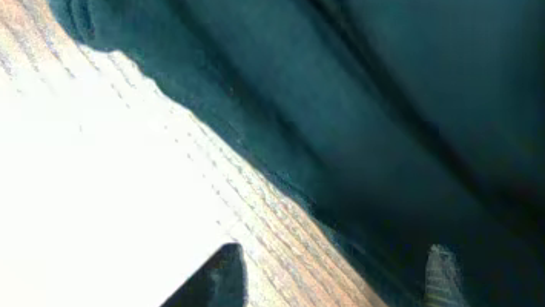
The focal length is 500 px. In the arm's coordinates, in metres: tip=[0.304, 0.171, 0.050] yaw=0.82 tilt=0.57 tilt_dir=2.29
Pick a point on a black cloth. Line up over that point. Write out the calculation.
Black cloth: pixel (485, 20)
Where the gripper would land: (324, 239)
Error right in the image ~ 0.052 m
Error up in the image ~ 0.070 m
Image right, in the arm's axes = (cos(yaw), sin(yaw)) = (cos(0.82), sin(0.82)) = (0.682, 0.731)
Image up, in the arm's axes = (-sin(yaw), cos(yaw)) = (-0.731, 0.682)
Move = error right * image right + error up * image up = 0.052 * (0.682, 0.731) + 0.070 * (-0.731, 0.682) = (-0.016, 0.086) m
Target = tip + move = (0.304, 0.171) + (-0.016, 0.086) = (0.288, 0.257) m
Distance to move = sqrt((-0.016)**2 + 0.086**2) = 0.087 m
Lined up before moving (within 0.02 m)? 0.087 >= 0.02, so no
